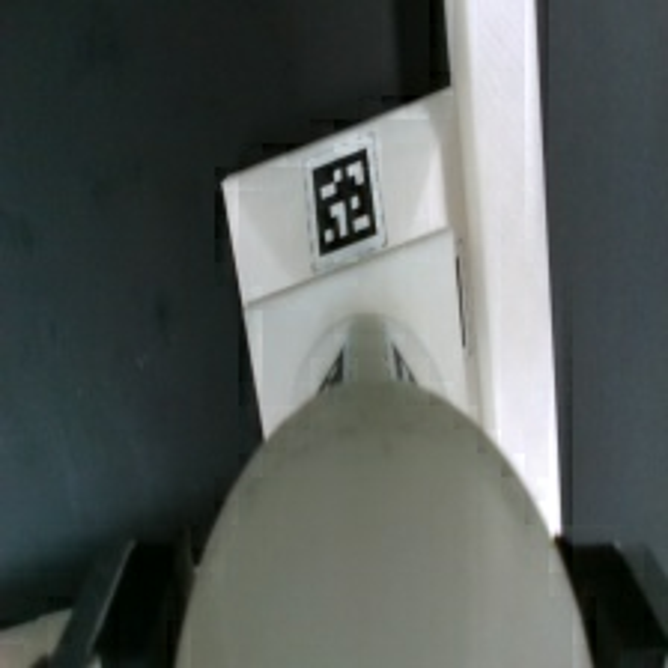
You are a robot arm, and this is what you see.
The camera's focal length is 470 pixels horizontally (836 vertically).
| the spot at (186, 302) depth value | 19 cm. |
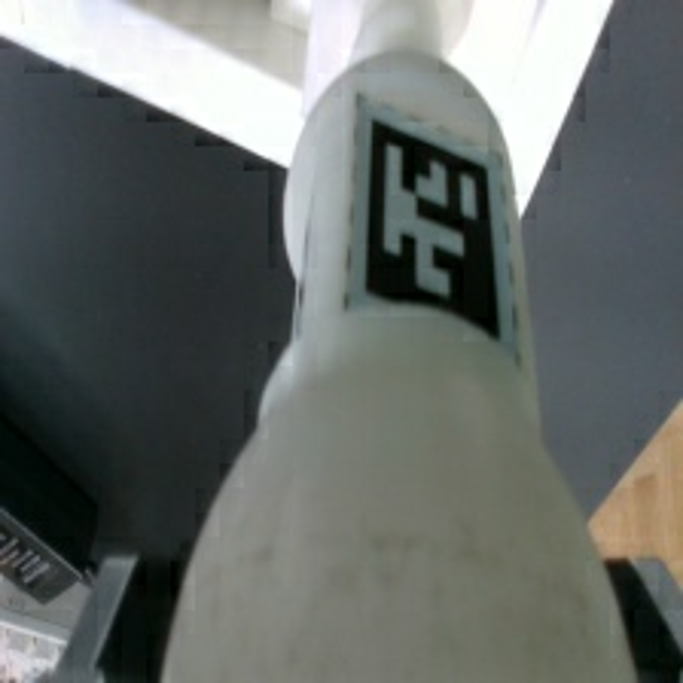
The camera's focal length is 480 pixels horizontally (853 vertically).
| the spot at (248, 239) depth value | 24 cm. |
